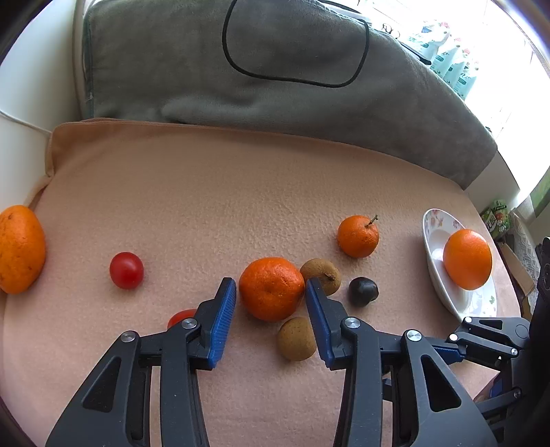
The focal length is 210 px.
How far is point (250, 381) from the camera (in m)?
0.101
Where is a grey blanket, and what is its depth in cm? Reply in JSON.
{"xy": [296, 67], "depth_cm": 17.9}
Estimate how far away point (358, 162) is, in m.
0.270
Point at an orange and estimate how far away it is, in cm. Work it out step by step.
Pixel: (272, 286)
Edges: (254, 316), (287, 260)
Size in the image = sqrt((287 - 254)**2 + (316 - 260)**2) = 65 px
Real size ~ 3.9 cm
Depth = focal length * real size / size in the image = 210 * 3.9 / 65 = 12.6 cm
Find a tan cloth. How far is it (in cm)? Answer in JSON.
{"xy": [201, 202], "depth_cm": 17.2}
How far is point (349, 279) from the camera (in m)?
0.162
